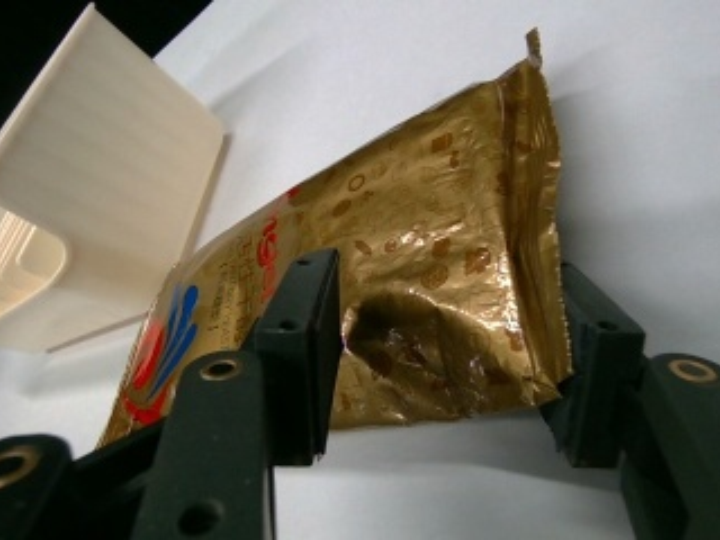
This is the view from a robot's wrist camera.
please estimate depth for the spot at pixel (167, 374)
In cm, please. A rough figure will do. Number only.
17
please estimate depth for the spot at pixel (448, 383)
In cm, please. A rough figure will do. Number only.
8
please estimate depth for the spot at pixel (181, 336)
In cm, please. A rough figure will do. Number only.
17
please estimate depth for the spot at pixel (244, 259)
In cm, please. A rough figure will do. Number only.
16
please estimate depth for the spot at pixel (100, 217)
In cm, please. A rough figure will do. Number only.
23
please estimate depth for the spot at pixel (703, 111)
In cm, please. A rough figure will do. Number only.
10
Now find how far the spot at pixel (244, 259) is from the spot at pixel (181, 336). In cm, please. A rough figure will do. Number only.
4
